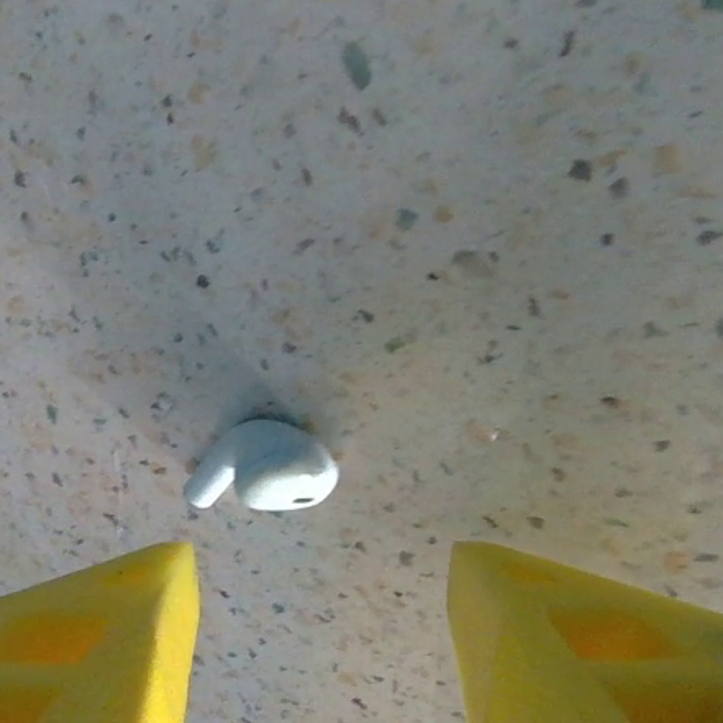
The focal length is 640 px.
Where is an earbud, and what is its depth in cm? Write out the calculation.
Location: (279, 468)
Edge pixels: (260, 508), (264, 420)
Apparent size = sqrt((264 - 260)^2 + (508 - 420)^2) = 88 px
Real size ≈ 1.4 cm
Distance = focal length * real size / apparent size = 640 * 1.4 / 88 = 10.2 cm
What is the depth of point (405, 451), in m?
0.100
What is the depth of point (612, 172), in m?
0.072
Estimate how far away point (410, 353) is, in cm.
9.2
